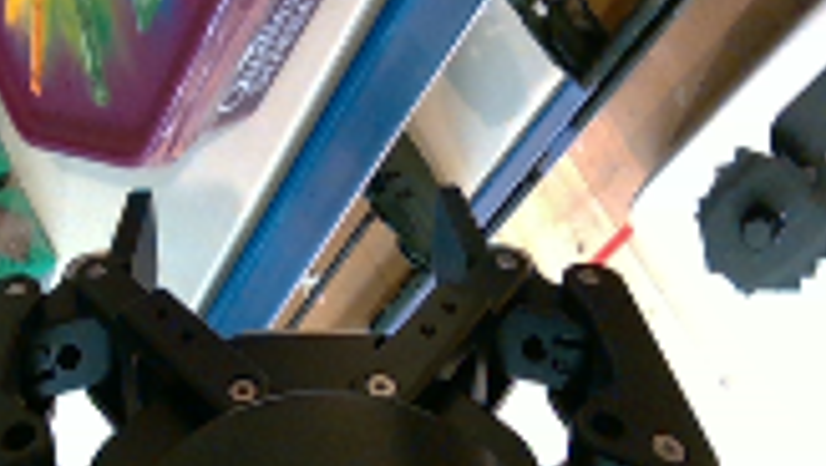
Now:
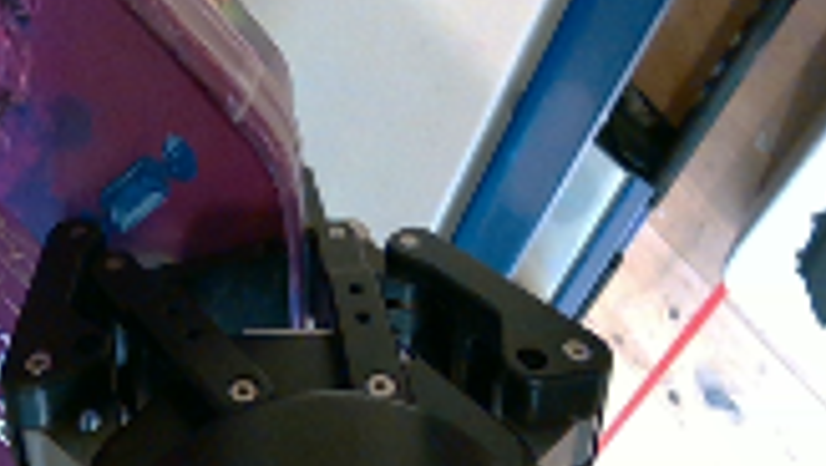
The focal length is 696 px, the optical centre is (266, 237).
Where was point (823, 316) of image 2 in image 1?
[713, 263]
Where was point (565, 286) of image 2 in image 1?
[483, 187]
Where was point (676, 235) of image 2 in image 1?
[592, 172]
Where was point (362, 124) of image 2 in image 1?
out of view
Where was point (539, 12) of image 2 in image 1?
out of view
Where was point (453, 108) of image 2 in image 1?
out of view
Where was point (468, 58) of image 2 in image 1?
out of view
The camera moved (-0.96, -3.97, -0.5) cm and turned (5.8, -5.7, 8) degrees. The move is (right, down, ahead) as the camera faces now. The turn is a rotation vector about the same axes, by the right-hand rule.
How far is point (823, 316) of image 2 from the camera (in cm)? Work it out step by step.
Same point in image 1: (713, 263)
Lens distortion: too large to triangulate
Depth: about 68.5 cm
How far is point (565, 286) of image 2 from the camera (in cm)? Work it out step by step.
Same point in image 1: (483, 187)
Lens distortion: too large to triangulate
Depth: about 67.5 cm
